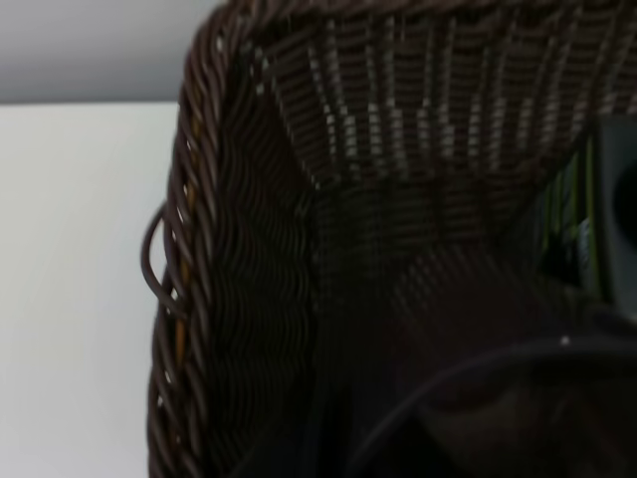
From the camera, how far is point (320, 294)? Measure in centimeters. 25
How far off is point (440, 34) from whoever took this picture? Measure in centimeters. 21
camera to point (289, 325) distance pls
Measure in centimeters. 23
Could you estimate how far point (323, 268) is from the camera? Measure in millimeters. 253
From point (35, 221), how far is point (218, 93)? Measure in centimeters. 15
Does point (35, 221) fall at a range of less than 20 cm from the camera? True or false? False.
